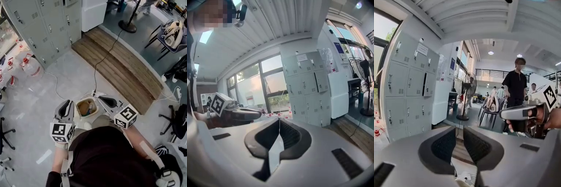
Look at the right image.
<question>When you look at this picture and think about how far things are from the camera, which would you say is nearer, the spot at (447, 80) or the spot at (434, 62)?</question>
<answer>spot at (434, 62)</answer>
<question>What's the depth of the spot at (437, 65) in this frame in feet?</question>
<answer>4.1</answer>
<question>If I drew a straight line from the spot at (437, 65) to the spot at (494, 109), how long would it be in feet?</question>
<answer>5.6</answer>
<question>how far apart the spot at (447, 80) and the spot at (485, 114)
Report lengths in feet.</question>
<answer>7.1</answer>
<question>Which is the more faraway one, the spot at (455, 89) or the spot at (494, 109)?</question>
<answer>spot at (455, 89)</answer>
<question>Depth to the spot at (437, 125), please. Report lengths in feet.</question>
<answer>4.7</answer>
